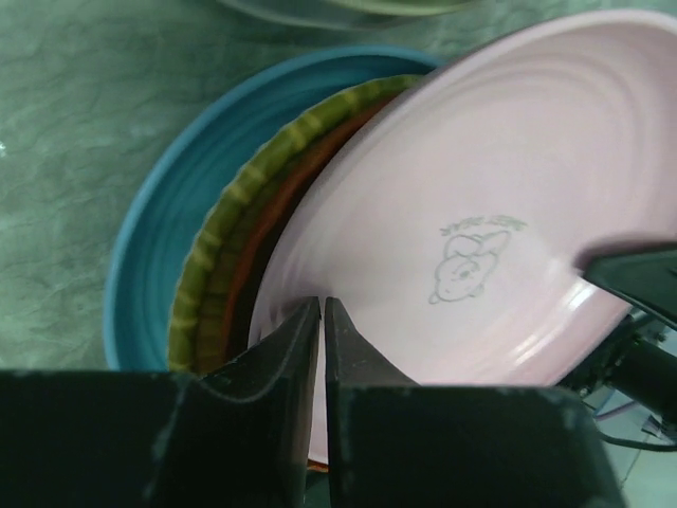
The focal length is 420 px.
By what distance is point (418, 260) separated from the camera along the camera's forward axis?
0.541ft

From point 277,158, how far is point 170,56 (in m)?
0.054

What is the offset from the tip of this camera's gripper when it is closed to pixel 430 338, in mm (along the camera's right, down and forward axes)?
(49, 20, 43)

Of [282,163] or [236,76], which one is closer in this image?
[282,163]

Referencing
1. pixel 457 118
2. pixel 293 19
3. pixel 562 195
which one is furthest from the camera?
pixel 562 195

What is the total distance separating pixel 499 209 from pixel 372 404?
6.04 inches

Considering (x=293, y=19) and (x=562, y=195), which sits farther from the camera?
(x=562, y=195)

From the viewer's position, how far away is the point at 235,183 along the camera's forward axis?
119 mm

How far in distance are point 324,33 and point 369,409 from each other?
15.8 centimetres

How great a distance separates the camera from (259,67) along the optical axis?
15.1cm

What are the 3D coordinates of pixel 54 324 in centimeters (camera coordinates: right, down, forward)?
(-10.3, 2.5, 14.9)

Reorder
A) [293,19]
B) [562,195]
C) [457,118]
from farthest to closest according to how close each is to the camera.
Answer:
1. [562,195]
2. [457,118]
3. [293,19]

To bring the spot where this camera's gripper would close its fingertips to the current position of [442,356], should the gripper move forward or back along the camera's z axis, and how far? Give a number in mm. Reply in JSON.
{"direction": "forward", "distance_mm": 54}

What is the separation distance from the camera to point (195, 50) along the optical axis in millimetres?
137

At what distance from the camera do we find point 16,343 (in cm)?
14.5

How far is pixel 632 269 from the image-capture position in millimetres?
194

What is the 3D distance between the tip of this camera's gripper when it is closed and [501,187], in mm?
84

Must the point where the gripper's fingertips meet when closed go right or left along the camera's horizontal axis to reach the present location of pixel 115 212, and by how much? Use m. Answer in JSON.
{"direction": "left", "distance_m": 0.072}

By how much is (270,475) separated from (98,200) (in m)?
0.118

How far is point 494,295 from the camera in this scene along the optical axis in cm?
19.8

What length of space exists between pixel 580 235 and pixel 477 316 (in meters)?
0.063

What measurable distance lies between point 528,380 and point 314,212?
173 mm

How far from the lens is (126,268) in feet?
0.432

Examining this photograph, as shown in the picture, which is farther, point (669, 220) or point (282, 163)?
point (669, 220)

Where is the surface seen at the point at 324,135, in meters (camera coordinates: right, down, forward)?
(-0.004, -0.037, 0.126)

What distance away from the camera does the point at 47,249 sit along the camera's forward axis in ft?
0.453

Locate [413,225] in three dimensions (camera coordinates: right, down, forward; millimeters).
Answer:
(28, -11, 153)
